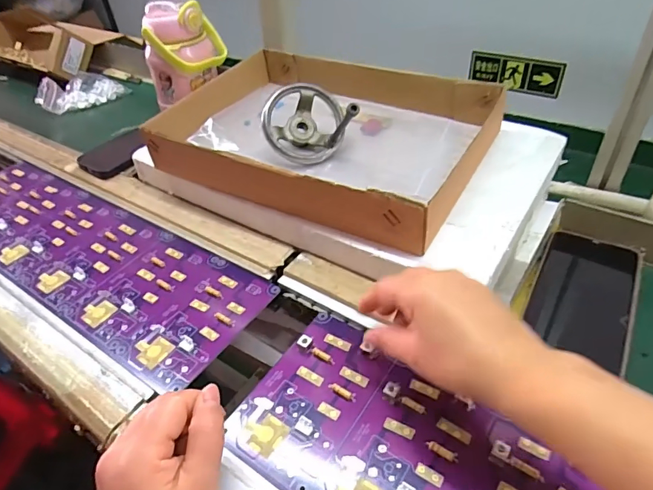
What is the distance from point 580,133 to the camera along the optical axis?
2.216 feet

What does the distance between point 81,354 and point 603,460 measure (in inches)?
15.19

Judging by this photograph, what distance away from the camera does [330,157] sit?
0.533 meters

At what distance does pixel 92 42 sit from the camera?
86.8 centimetres

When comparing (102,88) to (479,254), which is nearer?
(479,254)

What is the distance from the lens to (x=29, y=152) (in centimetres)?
67.3

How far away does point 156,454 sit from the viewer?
10.36 inches

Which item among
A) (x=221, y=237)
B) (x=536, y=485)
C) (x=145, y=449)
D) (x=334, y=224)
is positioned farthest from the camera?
(x=221, y=237)

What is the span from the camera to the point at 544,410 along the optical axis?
0.237 metres

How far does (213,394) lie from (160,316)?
16.3cm

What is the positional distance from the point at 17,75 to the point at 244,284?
0.855m

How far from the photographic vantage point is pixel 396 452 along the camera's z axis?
1.069ft

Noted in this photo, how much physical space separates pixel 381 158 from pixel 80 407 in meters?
0.382

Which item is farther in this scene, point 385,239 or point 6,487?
point 6,487

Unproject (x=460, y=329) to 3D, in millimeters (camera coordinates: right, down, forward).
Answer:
(79, 50, 273)

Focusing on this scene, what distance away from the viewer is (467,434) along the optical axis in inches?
13.06

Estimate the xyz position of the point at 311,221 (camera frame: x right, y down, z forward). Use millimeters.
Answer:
(-15, -23, 444)

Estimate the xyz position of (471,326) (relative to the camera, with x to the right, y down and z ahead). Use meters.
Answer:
(0.085, 0.048, 0.271)

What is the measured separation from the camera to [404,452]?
0.325 meters

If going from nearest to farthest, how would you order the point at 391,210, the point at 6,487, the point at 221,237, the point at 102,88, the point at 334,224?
the point at 391,210 < the point at 334,224 < the point at 221,237 < the point at 102,88 < the point at 6,487

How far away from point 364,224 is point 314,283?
0.245 ft

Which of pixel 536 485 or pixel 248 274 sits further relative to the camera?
pixel 248 274

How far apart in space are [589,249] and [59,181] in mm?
655
